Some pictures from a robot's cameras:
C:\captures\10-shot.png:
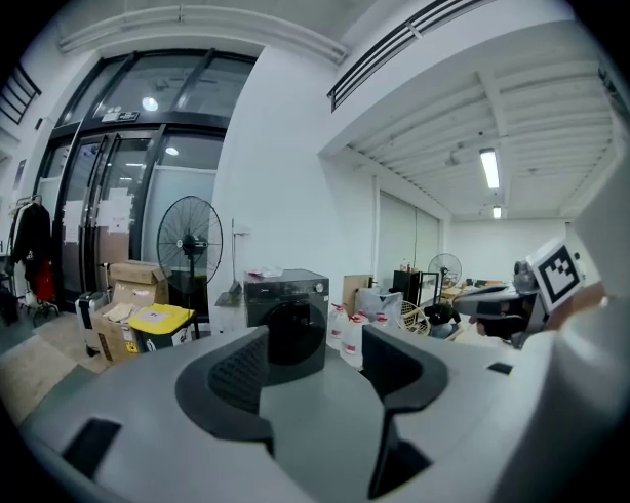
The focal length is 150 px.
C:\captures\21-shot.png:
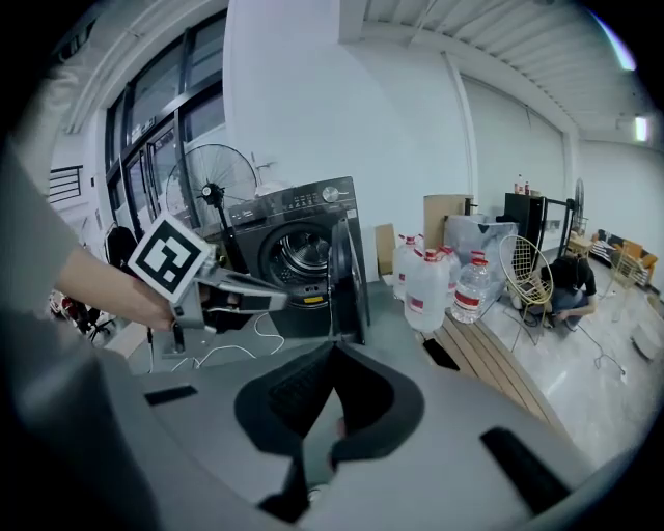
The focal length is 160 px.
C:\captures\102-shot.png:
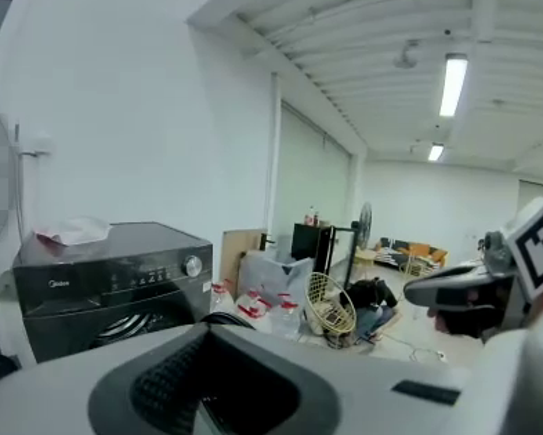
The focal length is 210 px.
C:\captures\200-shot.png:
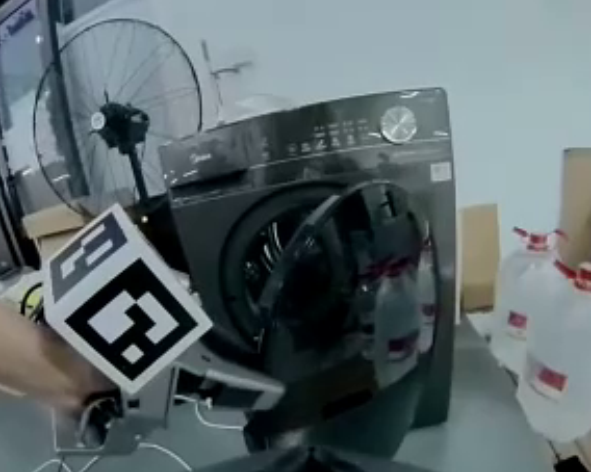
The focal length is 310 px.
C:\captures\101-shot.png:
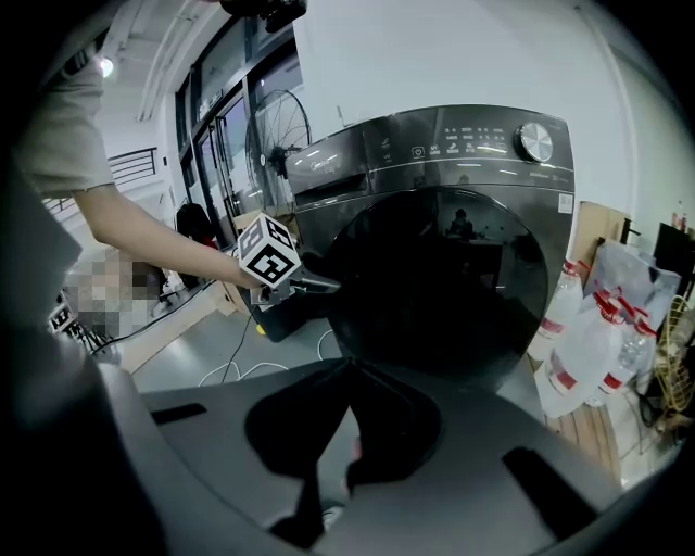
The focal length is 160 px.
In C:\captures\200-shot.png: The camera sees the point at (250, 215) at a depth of 0.7 metres.
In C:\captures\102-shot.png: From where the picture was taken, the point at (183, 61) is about 1.2 metres away.
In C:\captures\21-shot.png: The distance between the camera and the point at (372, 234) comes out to 1.4 metres.
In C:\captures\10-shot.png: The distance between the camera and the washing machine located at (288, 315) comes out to 1.0 metres.
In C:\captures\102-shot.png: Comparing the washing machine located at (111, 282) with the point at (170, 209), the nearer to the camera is the washing machine located at (111, 282).
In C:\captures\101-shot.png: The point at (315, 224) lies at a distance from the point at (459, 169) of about 0.3 metres.
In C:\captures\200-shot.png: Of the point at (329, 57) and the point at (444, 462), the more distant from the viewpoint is the point at (329, 57).
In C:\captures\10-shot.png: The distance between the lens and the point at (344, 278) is 2.2 metres.
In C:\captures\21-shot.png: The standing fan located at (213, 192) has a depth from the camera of 1.0 metres.
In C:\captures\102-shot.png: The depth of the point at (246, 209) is 2.0 metres.
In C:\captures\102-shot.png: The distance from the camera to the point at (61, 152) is 0.7 metres.
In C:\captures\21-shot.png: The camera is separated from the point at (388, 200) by 1.3 metres.
